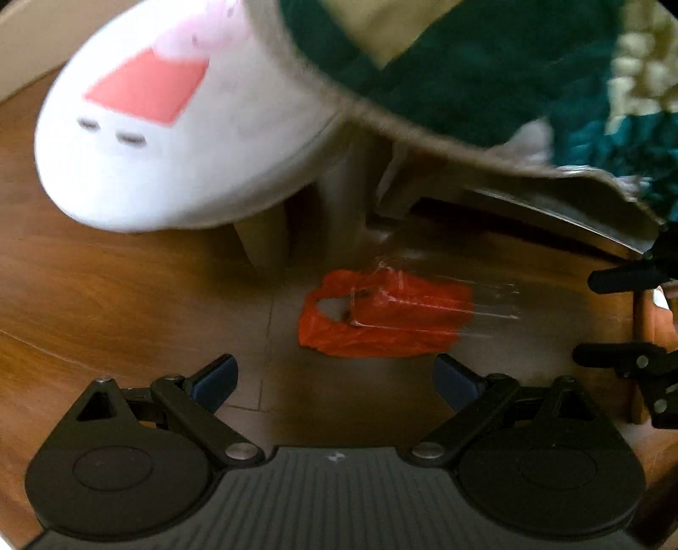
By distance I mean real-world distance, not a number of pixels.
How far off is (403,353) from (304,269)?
0.443ft

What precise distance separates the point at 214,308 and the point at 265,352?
7.1cm

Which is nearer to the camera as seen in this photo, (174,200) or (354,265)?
(174,200)

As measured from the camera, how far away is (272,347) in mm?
315

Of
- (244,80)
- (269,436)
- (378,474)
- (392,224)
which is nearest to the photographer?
(378,474)

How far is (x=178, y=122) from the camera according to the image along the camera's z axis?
0.135m

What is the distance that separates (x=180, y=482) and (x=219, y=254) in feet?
1.008

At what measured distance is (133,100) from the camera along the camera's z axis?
0.135 metres

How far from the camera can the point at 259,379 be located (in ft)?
1.006

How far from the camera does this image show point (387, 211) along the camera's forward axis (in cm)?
31.1

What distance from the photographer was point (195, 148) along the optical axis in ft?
0.446

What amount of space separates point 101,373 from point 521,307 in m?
0.512

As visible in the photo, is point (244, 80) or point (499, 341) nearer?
point (244, 80)

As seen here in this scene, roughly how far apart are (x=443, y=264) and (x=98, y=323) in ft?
1.330

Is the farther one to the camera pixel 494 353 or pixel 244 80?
pixel 494 353

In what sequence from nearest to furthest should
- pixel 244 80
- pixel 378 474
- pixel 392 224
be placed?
pixel 378 474
pixel 244 80
pixel 392 224

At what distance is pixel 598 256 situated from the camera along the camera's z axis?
39.9 cm

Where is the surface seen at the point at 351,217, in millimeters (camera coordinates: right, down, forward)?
(19, -71, 351)

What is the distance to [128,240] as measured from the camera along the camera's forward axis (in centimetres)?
31.2

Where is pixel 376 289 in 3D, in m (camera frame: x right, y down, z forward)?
(0.035, 0.007, 0.266)

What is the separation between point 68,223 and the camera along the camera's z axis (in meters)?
0.298

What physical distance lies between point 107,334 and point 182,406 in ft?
0.991

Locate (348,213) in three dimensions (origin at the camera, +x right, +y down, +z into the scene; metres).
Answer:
(0.016, -0.076, 0.352)
